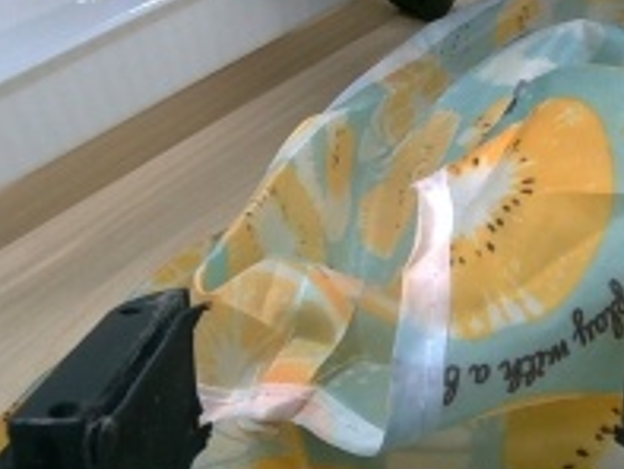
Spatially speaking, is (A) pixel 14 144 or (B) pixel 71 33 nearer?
(A) pixel 14 144

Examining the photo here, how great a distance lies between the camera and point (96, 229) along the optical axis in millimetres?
275

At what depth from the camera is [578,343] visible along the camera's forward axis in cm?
9.0

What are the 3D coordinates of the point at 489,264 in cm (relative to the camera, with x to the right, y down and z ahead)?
(2.9, 0.5, 11.0)

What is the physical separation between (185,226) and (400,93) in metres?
0.099

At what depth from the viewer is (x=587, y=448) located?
0.126 m

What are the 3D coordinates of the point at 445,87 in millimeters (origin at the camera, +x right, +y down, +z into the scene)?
(47, -51, 241)

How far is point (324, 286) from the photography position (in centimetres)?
12.9

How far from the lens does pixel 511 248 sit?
10.8cm

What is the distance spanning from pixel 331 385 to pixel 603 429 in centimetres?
5.1

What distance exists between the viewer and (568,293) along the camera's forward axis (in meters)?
0.093

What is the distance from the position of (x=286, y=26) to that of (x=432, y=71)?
0.075 meters

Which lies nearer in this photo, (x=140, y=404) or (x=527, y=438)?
(x=140, y=404)

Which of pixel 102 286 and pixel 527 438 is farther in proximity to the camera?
pixel 102 286

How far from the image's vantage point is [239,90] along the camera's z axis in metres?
0.336

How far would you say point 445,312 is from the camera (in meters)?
0.114

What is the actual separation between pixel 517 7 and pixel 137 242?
17.0 cm

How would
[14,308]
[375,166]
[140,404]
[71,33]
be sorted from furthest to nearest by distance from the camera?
[71,33]
[14,308]
[375,166]
[140,404]

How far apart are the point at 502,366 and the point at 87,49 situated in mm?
178

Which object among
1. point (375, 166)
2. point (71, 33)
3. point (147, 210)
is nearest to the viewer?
point (375, 166)

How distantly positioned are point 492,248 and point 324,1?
214 millimetres

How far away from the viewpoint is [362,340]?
0.424 feet

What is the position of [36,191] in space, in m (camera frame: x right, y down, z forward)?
(-0.114, -0.017, 0.294)
